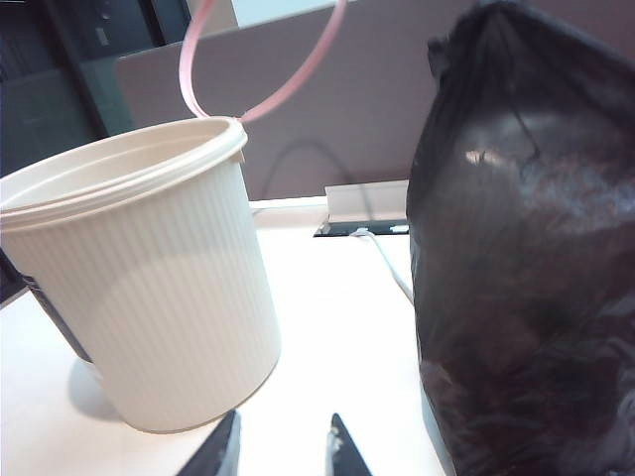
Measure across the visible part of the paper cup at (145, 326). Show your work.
True span ≈ 32.4 cm
Edges: (115, 137), (163, 432)
Apparent span = √((163 - 115)² + (432 - 137)²) = 299 px
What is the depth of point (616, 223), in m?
0.270
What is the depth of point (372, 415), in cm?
41.2
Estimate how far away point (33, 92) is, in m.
3.028
